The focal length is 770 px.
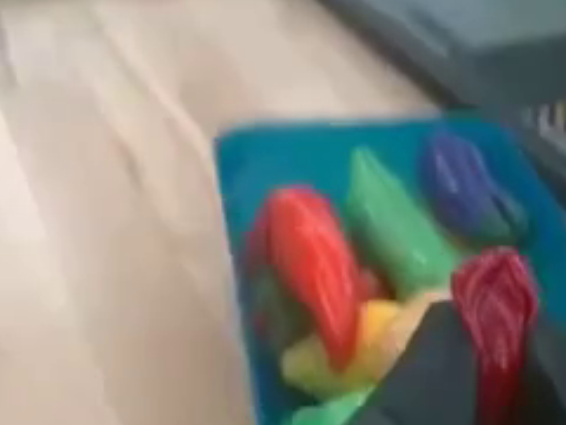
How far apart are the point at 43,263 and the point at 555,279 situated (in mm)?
222

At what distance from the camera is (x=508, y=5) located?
2.784m

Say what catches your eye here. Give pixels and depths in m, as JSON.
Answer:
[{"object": "tub", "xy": [357, 152], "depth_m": 0.334}]

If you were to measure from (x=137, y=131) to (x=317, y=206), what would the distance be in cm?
18.8

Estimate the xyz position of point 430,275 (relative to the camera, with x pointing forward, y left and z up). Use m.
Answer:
(0.282, -0.056, -0.024)

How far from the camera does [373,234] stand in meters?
0.306

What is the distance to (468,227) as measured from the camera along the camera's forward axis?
302 millimetres

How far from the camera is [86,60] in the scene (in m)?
0.513

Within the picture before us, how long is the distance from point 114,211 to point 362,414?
33.1 cm

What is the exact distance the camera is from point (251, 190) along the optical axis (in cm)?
32.5

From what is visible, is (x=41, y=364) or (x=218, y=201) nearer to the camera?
(x=41, y=364)

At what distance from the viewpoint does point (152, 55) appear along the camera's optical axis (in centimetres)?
52.2

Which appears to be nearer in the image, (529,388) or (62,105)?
(529,388)

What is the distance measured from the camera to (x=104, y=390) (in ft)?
0.989

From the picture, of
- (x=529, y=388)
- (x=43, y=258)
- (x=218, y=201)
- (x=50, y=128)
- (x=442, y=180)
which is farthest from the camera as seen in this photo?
(x=50, y=128)

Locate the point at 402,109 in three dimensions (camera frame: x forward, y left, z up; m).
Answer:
(0.482, -0.078, 0.066)

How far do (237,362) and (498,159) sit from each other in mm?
142

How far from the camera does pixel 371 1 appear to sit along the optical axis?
1.863 ft
